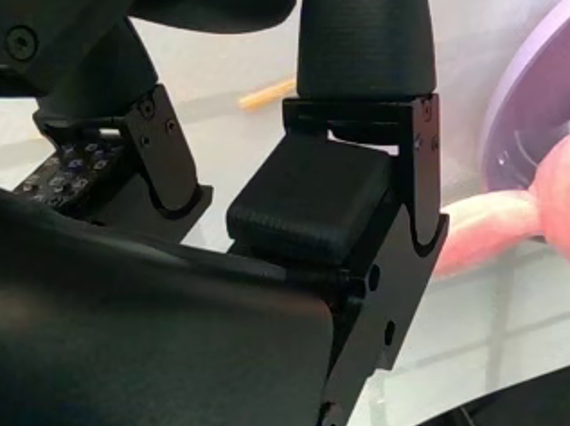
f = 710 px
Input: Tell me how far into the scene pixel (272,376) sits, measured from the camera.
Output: 8.7 centimetres.
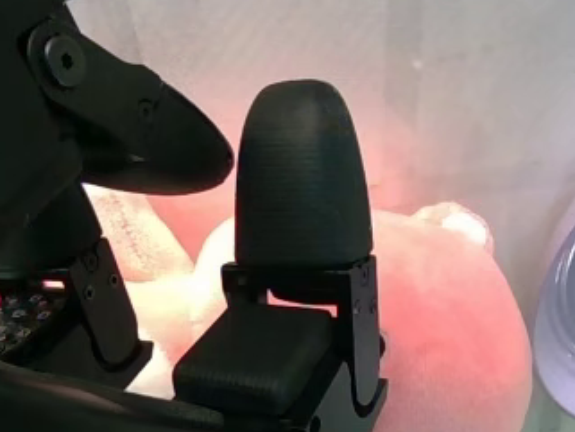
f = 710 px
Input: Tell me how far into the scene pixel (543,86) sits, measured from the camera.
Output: 25.6 centimetres.
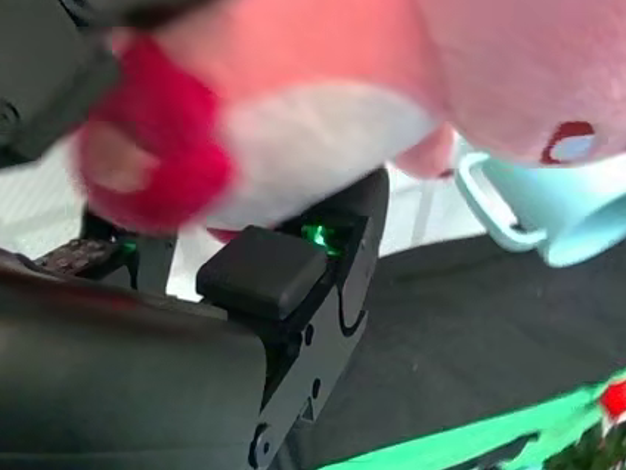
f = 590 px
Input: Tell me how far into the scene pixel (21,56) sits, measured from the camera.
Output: 6.9 centimetres.
